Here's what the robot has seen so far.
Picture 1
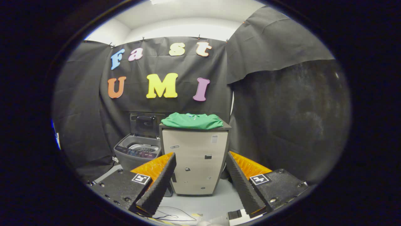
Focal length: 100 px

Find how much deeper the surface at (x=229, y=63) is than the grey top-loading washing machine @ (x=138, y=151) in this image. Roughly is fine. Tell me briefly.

Approximately 41 cm.

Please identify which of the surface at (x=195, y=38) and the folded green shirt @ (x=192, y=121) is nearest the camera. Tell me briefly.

The folded green shirt @ (x=192, y=121) is closer to the camera.

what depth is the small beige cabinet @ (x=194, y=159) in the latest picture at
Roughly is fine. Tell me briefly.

I'd estimate 55 cm.

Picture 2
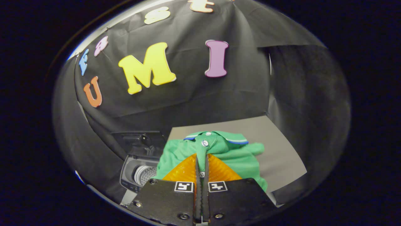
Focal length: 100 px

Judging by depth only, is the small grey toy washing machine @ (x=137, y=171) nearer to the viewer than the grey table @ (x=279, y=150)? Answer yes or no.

No.

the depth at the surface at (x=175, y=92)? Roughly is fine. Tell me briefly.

60 cm.

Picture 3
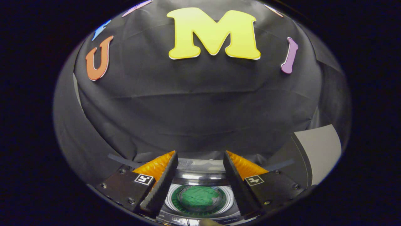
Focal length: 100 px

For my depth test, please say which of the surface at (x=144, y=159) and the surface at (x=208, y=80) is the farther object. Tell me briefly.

The surface at (x=144, y=159) is the more distant one.

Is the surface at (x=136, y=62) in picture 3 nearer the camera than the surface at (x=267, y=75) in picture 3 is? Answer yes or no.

Yes.

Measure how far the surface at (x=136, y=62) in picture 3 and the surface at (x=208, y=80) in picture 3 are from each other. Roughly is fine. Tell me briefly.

Approximately 33 cm.

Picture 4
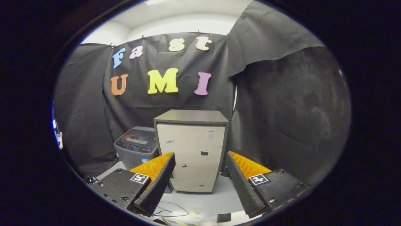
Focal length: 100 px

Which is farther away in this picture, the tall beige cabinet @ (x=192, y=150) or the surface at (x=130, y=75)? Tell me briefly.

The surface at (x=130, y=75) is more distant.

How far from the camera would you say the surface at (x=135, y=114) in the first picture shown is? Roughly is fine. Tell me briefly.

100 cm from the camera.

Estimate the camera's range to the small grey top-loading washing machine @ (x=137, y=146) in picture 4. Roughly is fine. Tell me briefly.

Somewhere near 58 cm.

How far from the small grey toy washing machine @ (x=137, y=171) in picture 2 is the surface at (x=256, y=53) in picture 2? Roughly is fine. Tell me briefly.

Straight line: 111 cm.

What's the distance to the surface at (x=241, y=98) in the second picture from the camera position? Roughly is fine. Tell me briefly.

64 cm from the camera.

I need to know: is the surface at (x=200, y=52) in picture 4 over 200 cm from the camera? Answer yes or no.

No.

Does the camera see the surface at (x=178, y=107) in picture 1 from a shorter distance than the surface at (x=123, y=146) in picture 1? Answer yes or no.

No.

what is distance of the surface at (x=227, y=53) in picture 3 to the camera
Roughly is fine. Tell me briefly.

Approximately 30 cm.

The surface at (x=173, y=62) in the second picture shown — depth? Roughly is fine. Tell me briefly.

I'd estimate 49 cm.

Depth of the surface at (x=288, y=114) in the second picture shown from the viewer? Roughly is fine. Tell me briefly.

It's about 48 cm away.

